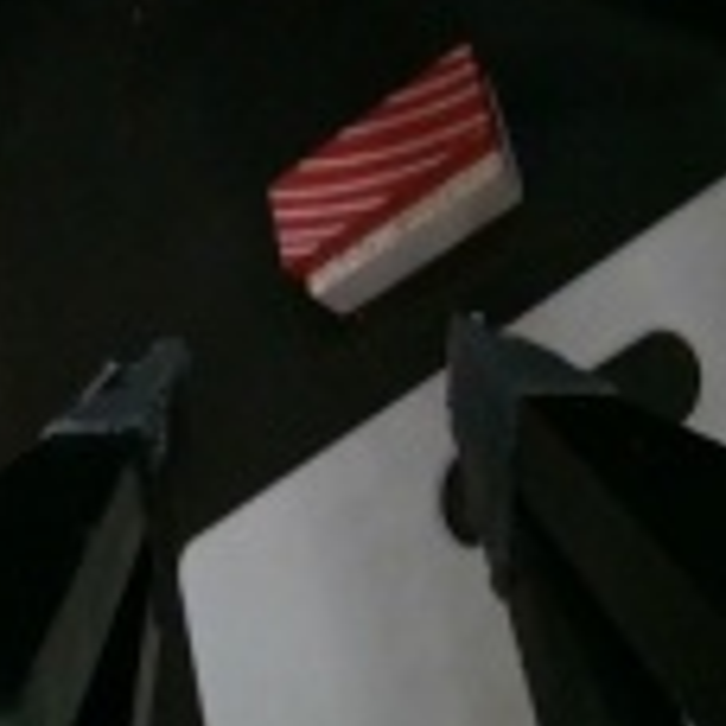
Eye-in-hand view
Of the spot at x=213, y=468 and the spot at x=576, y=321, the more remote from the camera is the spot at x=213, y=468.
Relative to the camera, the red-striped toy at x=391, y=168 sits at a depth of 31.0 cm.
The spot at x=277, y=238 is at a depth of 32.1 cm.
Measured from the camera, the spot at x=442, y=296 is 31.8 cm away.
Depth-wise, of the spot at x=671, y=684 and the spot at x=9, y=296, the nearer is the spot at x=671, y=684.
